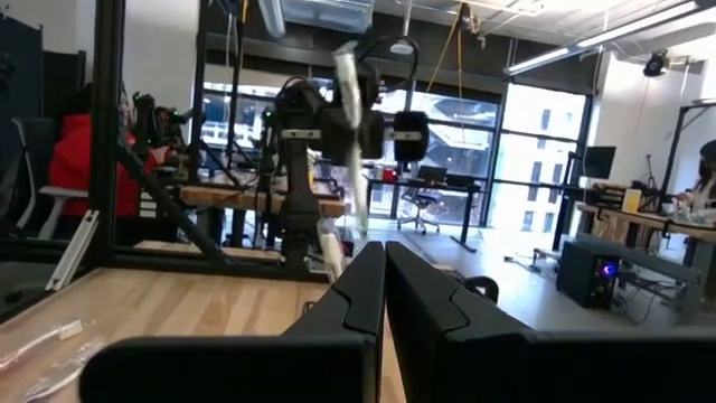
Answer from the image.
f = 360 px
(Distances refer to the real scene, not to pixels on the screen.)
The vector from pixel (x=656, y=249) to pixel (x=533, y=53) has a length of 2.77 m.
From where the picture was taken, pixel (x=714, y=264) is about 2.41 m away.
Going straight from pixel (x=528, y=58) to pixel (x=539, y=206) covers 1.94 m.
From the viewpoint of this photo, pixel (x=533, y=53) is 4.61 m away.
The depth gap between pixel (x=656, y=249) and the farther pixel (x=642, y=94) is 1.43 m.
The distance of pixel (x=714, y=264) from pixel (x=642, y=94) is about 2.98 m.
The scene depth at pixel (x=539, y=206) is 4.95 m.
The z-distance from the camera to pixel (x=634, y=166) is 4.55 m.
